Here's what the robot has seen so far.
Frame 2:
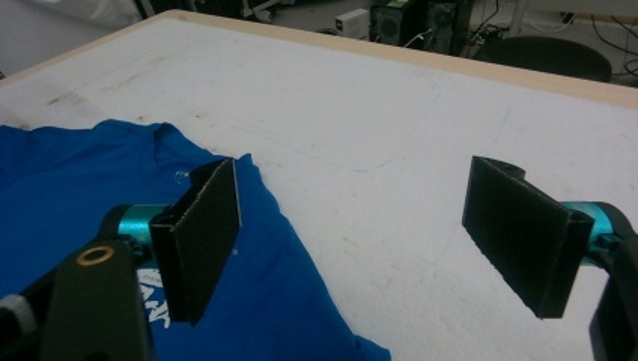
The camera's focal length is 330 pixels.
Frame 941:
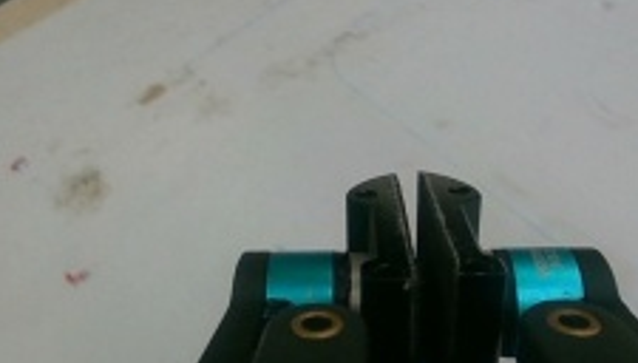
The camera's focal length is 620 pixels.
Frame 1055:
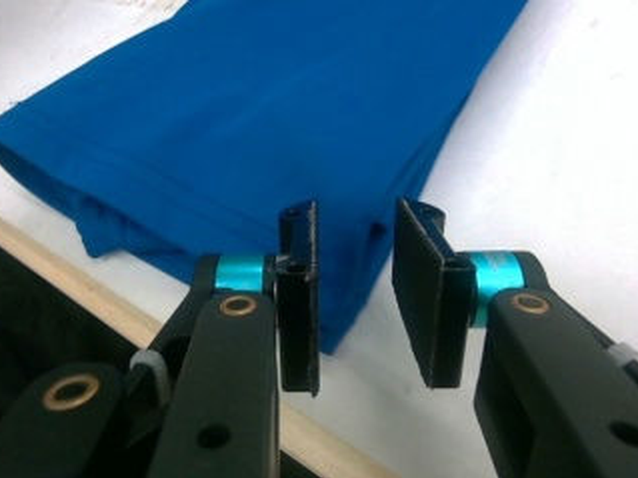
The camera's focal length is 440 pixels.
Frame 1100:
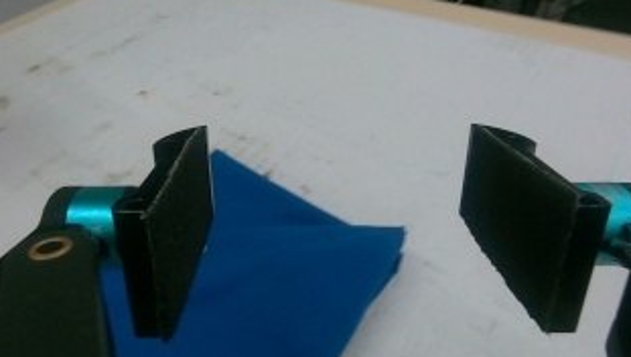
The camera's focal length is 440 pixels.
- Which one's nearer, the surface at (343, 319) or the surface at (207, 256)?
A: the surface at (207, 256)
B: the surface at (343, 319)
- B
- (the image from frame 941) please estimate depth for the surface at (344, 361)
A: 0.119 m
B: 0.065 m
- B
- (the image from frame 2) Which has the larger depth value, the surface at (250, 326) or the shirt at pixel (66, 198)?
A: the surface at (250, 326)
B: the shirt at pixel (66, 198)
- B
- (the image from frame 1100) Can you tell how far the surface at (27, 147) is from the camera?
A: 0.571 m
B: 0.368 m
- B
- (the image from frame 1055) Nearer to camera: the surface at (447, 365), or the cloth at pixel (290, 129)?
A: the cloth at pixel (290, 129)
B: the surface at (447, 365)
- B
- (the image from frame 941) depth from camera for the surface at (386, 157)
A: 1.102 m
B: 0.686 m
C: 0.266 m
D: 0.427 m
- C
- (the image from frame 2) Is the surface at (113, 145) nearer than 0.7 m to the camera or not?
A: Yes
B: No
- A
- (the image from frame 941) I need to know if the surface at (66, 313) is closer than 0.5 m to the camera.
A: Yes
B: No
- A
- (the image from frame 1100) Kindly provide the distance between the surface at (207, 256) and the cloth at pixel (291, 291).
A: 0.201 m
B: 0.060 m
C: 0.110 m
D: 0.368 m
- B
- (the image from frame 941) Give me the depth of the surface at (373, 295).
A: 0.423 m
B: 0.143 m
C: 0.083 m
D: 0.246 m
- C
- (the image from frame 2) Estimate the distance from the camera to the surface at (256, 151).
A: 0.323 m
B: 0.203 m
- A
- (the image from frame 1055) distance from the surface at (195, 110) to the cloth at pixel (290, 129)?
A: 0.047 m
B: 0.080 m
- A
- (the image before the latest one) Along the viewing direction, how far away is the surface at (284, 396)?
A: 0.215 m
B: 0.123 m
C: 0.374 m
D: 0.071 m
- B
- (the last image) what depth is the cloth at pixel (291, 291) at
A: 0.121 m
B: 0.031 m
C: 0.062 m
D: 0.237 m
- D
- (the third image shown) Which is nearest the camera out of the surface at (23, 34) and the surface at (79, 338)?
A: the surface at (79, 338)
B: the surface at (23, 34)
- B
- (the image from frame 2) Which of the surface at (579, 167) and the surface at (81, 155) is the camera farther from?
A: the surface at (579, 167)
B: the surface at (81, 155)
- B
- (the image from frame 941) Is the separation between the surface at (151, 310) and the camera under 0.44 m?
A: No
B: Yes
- B
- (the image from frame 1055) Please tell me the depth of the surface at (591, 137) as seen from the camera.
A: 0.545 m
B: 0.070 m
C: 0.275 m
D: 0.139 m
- D
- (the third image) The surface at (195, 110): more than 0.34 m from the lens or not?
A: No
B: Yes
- A
